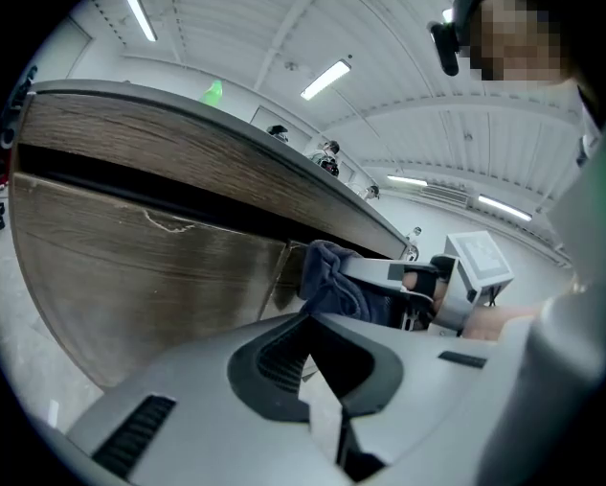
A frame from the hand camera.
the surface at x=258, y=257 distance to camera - 0.16m.
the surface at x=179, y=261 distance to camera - 0.12m.
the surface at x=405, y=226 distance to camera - 4.07m.
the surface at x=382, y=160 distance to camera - 3.58m.
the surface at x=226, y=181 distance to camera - 0.11m.
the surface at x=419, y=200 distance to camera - 3.73m.
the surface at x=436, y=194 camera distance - 3.02m.
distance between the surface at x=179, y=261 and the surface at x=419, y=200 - 5.40m.
